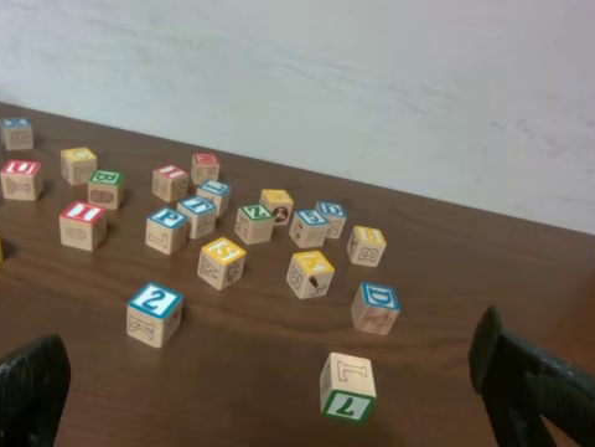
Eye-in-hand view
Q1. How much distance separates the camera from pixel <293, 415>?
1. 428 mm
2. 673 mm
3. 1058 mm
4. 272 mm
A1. 4. 272 mm

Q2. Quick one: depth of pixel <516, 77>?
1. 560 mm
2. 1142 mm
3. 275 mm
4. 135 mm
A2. 1. 560 mm

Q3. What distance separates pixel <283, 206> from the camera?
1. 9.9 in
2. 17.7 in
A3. 2. 17.7 in

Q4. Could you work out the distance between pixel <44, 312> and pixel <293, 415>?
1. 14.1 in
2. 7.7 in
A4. 2. 7.7 in

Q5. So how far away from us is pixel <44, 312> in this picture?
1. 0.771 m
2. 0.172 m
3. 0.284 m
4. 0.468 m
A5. 3. 0.284 m

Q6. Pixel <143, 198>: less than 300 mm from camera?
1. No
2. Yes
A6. 1. No

